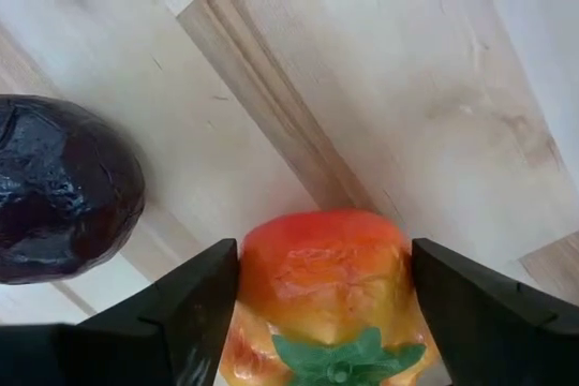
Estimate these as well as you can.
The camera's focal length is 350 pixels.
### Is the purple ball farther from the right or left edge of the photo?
right

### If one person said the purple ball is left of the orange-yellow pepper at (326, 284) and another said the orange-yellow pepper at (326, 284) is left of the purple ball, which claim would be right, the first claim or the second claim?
the first claim

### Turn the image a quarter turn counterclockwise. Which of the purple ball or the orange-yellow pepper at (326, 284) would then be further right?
the orange-yellow pepper

